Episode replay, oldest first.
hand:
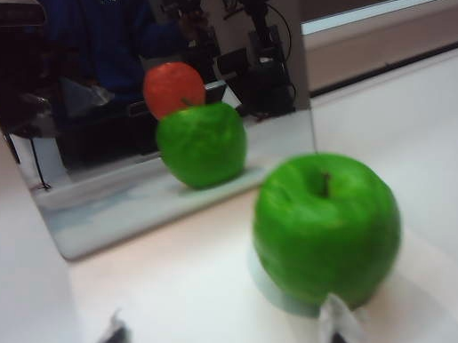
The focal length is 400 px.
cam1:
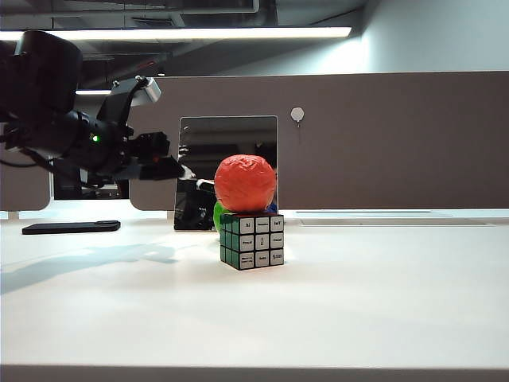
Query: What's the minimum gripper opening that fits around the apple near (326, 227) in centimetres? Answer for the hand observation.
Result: 7.6 cm
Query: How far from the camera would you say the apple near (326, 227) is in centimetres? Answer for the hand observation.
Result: 18.6 cm
